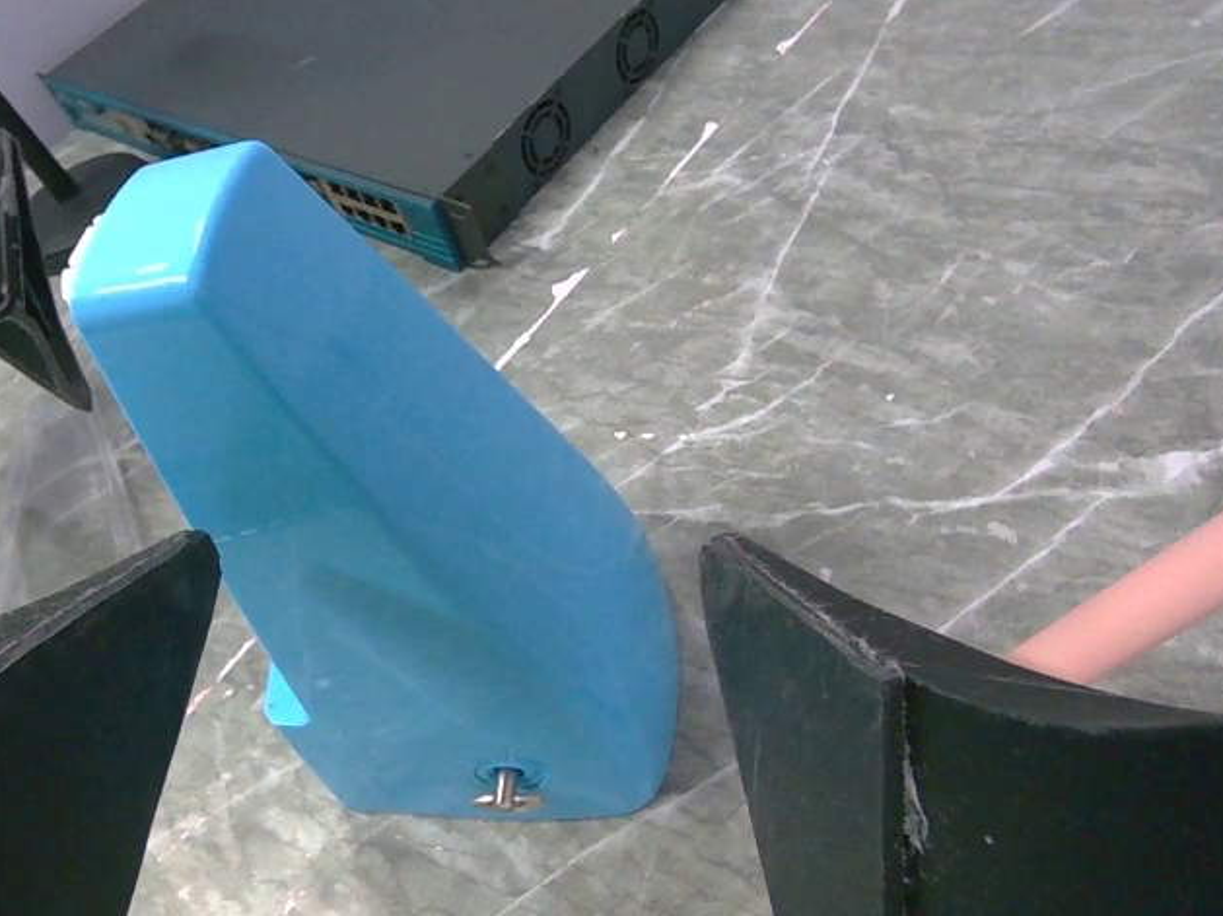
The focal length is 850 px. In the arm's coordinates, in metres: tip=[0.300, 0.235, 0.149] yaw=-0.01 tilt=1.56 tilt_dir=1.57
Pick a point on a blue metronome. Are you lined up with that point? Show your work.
Blue metronome: pixel (442, 576)
Where the gripper would land, going straight down: (548, 690)
Gap right in the picture ≈ -0.009 m
Gap up in the picture ≈ 0.006 m
Picture right, in the arm's axes = (cos(yaw), sin(yaw)) = (cos(-0.01), sin(-0.01)) = (1.000, -0.010)
Picture up, in the arm's axes = (-sin(yaw), cos(yaw)) = (0.010, 1.000)
Move = gap right × picture right + gap up × picture up = -0.009 × (1.000, -0.010) + 0.006 × (0.010, 1.000) = (-0.009, 0.006) m
Goal = tip + move = (0.300, 0.235) + (-0.009, 0.006) = (0.291, 0.241) m
Length of the move = √((-0.009)² + 0.006²) = 0.011 m
Lined up (within 0.02 m)? 0.011 < 0.02, so yes
